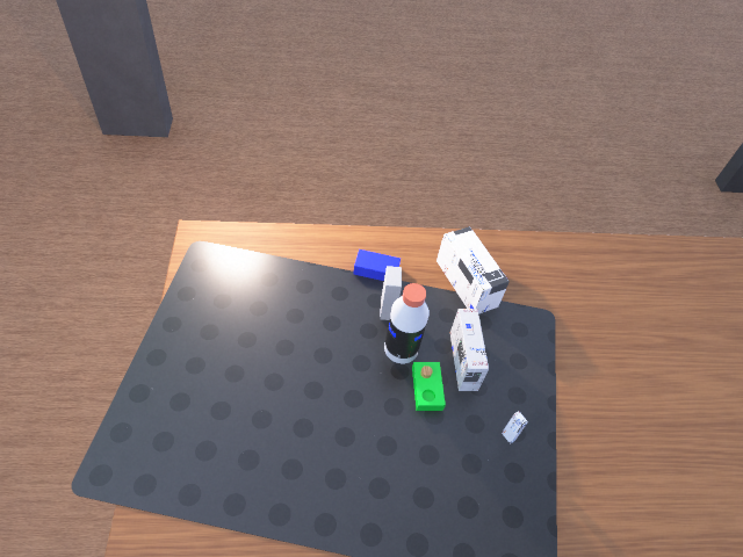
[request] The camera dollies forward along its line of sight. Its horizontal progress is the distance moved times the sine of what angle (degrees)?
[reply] 37
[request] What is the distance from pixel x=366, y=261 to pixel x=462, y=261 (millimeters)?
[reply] 154
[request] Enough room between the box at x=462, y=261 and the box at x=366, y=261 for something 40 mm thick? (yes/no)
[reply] yes
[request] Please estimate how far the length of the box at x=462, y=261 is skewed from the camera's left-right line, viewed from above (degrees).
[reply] 65
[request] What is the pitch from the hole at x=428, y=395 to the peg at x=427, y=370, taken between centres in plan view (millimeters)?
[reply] 34
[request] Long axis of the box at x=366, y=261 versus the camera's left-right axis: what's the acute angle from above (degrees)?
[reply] 12
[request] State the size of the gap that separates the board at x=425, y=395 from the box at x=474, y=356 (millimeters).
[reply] 26
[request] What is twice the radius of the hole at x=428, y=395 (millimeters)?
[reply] 19
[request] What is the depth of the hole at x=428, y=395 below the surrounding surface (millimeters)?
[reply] 7
